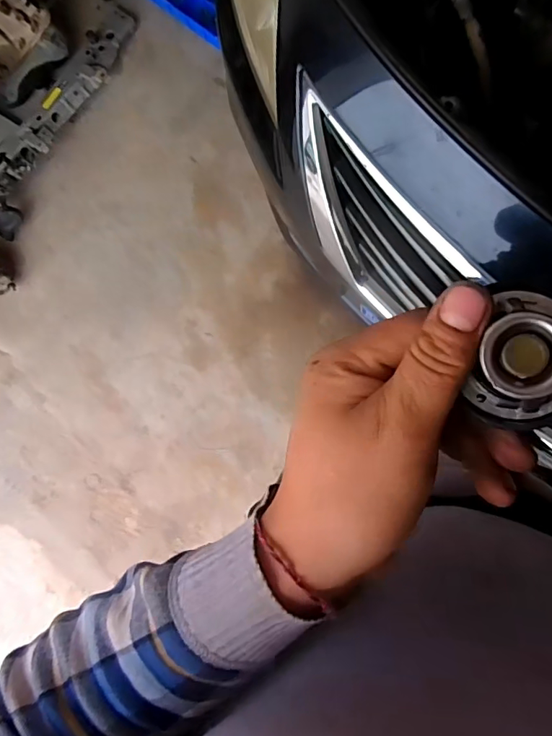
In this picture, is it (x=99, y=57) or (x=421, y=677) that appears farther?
(x=99, y=57)

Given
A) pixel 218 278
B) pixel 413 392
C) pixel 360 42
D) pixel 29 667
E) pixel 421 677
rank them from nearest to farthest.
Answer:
pixel 413 392
pixel 421 677
pixel 29 667
pixel 360 42
pixel 218 278

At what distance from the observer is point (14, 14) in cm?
129.6

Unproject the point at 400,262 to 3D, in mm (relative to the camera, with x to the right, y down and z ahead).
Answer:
(181, -153, 699)

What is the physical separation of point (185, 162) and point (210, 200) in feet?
0.48

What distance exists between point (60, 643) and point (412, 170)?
30.58 inches

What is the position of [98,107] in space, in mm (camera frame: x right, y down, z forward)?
(-540, -797, 1488)

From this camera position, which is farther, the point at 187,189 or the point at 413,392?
the point at 187,189

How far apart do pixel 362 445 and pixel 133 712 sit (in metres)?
0.18

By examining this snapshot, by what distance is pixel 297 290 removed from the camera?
136.8 cm

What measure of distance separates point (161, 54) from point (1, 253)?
2.543 ft

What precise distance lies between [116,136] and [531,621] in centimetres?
162.4

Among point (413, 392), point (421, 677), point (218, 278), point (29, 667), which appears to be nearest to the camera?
point (413, 392)

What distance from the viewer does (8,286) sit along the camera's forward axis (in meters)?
1.49

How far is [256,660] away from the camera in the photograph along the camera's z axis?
23.1 cm

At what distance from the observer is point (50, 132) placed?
1448 millimetres

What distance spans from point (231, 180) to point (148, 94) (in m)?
0.39

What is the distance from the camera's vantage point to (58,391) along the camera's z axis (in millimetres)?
1499

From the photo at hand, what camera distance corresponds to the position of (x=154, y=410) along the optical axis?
144.8 cm

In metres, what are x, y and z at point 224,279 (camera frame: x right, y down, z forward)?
(-0.148, -0.259, 1.416)

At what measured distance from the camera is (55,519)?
4.789 ft

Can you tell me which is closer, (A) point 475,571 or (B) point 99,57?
(A) point 475,571

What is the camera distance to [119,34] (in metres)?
1.46
